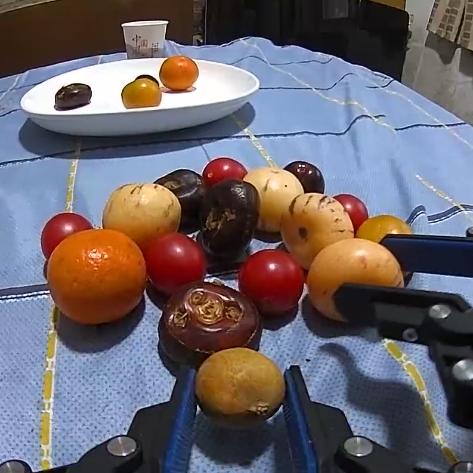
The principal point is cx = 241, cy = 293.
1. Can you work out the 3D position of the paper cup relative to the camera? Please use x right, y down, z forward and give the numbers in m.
(-0.143, -0.377, 0.440)
